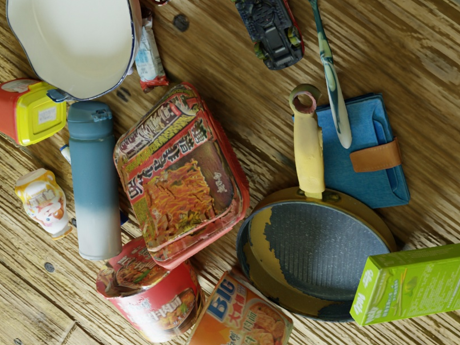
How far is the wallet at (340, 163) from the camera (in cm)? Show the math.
Opposite edges: (346, 99), (374, 208)
Actual size parallel to the image plane ≈ 12.9 cm
Size in pixels = √((374 − 346)² + (208 − 99)²) = 113 px
Focal length ≈ 520 px
Depth = focal length × actual size ÷ size in pixels = 520 × 12.9 ÷ 113 = 59.4 cm
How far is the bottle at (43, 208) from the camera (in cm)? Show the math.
Opposite edges: (30, 172), (63, 236)
Actual size parallel to the image plane ≈ 11.2 cm
Size in pixels = √((63 − 30)² + (236 − 172)²) = 72 px
Depth = focal length × actual size ÷ size in pixels = 520 × 11.2 ÷ 72 = 80.9 cm
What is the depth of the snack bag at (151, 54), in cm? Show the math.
Opposite edges: (141, 8), (160, 86)
Actual size parallel to the image plane ≈ 9.9 cm
Size in pixels = √((160 − 141)² + (86 − 8)²) = 80 px
Depth = focal length × actual size ÷ size in pixels = 520 × 9.9 ÷ 80 = 64.3 cm
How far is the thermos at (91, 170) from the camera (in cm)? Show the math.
Opposite edges: (87, 101), (101, 260)
Actual size parallel to the image plane ≈ 22.3 cm
Size in pixels = √((101 − 87)² + (260 − 101)²) = 160 px
Depth = focal length × actual size ÷ size in pixels = 520 × 22.3 ÷ 160 = 72.5 cm
